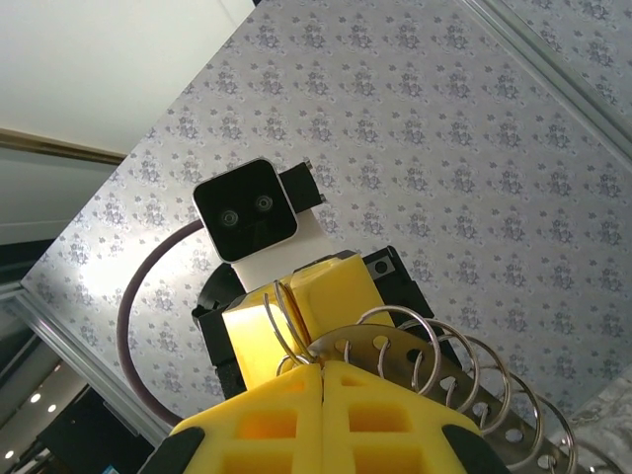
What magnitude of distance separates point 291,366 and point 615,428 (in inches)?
28.83

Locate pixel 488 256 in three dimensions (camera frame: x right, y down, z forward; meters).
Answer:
(0.323, 0.036, 0.726)

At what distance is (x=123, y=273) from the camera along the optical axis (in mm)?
788

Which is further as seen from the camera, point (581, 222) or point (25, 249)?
point (25, 249)

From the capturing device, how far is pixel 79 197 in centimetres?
273.2

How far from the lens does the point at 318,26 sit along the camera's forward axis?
2.366 feet

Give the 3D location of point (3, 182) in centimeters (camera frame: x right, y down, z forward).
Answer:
(-176.8, -31.2, 215.0)

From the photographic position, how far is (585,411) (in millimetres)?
661

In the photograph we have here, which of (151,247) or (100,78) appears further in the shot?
(100,78)

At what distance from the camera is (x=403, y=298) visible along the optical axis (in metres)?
0.180

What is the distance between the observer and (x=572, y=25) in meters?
0.589

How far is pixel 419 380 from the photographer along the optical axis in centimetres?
9.8

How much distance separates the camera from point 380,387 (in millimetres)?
77

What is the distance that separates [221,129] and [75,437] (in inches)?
28.74

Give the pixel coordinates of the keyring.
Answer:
(425,370)

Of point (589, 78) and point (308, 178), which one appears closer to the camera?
point (308, 178)

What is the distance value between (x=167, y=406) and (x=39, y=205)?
93.11 inches

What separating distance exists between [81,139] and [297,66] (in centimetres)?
219.0
